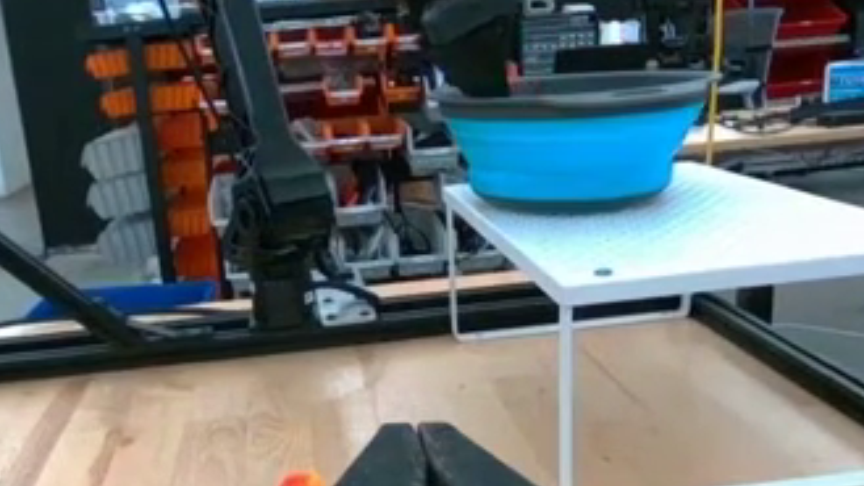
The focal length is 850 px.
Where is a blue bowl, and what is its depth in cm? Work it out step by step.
Pixel: (568, 145)
Endpoints: (464, 149), (686, 132)
Span in pixels = √((686 - 464)² + (149 - 132)²) = 223 px
Actual span ≈ 14.2 cm
Distance from the camera = focal length × actual span / span in pixels = 850 × 14.2 / 223 = 54.1 cm
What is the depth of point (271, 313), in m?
0.77
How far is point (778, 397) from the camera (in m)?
0.58
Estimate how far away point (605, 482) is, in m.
0.50
